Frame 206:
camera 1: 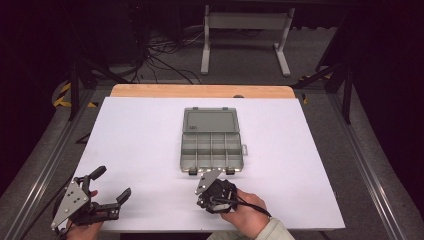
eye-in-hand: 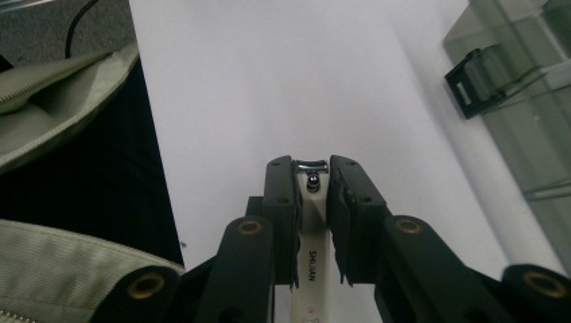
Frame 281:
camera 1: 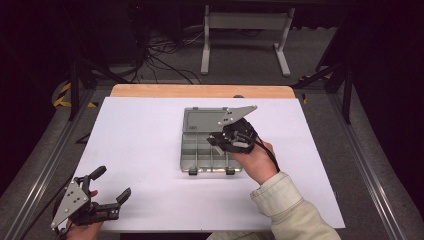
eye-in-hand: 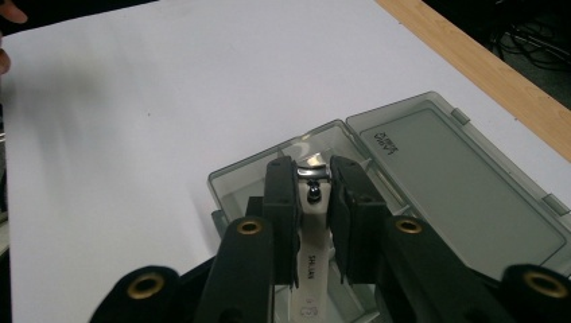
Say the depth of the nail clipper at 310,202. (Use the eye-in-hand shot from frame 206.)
9.3cm
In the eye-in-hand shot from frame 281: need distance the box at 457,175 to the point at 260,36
29.0cm
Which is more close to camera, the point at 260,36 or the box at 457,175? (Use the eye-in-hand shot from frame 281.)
the box at 457,175
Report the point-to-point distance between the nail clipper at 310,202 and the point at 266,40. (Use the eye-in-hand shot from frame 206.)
11.6cm
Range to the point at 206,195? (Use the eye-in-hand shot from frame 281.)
27.0cm
